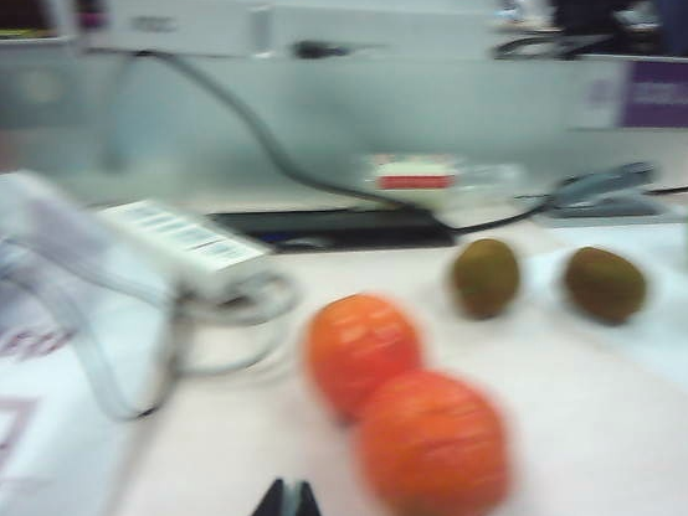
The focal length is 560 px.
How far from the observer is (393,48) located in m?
0.77

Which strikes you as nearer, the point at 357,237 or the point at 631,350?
the point at 631,350

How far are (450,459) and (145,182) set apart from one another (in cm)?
53.0

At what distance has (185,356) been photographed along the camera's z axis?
1.313 feet

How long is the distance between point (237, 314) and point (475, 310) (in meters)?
0.19

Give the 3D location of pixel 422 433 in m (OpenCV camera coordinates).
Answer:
(0.035, 0.077, 0.247)

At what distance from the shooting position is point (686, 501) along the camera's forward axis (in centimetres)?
29.7

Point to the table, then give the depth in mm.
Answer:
(633, 462), 322 mm

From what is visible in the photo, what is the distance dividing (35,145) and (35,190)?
188 millimetres

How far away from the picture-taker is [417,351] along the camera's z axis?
31.9 centimetres

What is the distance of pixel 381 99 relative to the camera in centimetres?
65.3

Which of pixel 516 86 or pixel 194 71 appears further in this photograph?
pixel 516 86

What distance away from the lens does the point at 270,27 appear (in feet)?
2.50

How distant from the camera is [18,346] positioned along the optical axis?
13.88 inches

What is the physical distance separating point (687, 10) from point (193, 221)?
3440 millimetres

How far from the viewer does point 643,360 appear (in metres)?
0.41

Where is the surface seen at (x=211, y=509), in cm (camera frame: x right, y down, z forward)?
(-6.7, 12.7, 28.6)

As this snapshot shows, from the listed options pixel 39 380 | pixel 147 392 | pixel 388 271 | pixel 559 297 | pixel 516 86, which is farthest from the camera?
pixel 516 86
